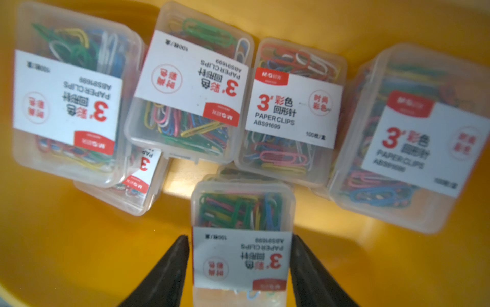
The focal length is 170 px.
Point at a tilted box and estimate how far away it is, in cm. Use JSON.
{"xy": [185, 132], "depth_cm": 8.6}
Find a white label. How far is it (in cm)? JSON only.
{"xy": [293, 111], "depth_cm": 9.0}
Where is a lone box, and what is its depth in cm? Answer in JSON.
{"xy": [242, 213], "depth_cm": 7.9}
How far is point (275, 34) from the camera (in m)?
0.09
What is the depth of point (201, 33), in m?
0.09
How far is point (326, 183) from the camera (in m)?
0.09
